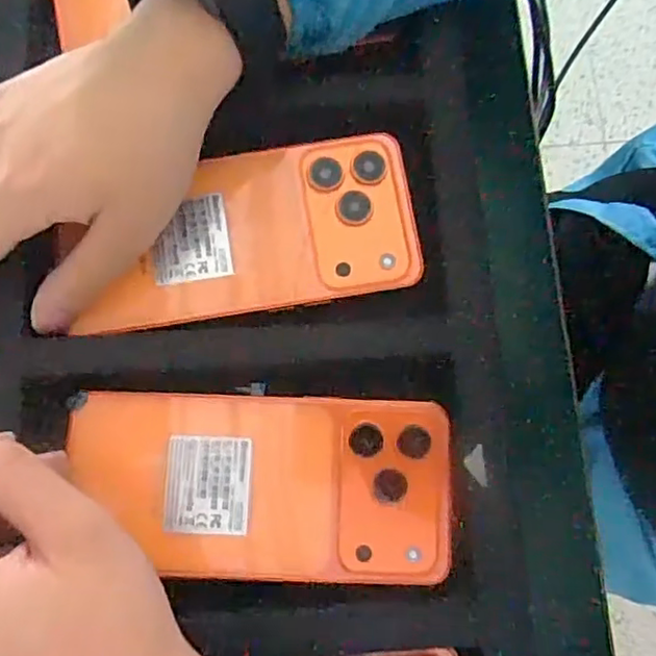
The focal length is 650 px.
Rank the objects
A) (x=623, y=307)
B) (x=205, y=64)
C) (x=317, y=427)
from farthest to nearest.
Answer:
(x=623, y=307)
(x=317, y=427)
(x=205, y=64)

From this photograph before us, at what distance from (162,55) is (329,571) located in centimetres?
21.5

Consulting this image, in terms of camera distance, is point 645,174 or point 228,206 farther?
point 645,174

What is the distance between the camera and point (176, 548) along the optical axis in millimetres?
271

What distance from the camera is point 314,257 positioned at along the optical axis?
0.30 metres

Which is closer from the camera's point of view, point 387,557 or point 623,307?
point 387,557

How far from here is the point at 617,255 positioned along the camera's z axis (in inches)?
18.71

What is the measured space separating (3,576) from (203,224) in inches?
6.51

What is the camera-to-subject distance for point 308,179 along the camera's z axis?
0.997 feet

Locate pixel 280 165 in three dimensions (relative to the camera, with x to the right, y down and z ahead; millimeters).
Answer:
(-22, -76, 305)

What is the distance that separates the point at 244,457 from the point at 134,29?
17.6 centimetres

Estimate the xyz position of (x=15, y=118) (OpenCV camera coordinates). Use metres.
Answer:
(-0.118, -0.079, 0.247)

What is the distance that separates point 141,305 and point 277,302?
60 mm

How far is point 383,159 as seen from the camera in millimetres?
303

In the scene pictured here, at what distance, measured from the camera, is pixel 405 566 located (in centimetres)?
27.2

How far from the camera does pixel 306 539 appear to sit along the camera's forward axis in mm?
274

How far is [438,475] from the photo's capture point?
0.913ft

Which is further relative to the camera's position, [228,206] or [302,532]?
[228,206]

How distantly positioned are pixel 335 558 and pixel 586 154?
1033 mm

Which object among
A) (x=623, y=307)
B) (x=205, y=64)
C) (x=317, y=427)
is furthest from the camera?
(x=623, y=307)

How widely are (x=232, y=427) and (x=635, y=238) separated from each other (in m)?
0.34

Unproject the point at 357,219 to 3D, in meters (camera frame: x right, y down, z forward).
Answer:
(0.014, -0.050, 0.299)

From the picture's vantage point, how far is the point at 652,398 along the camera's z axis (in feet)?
1.52
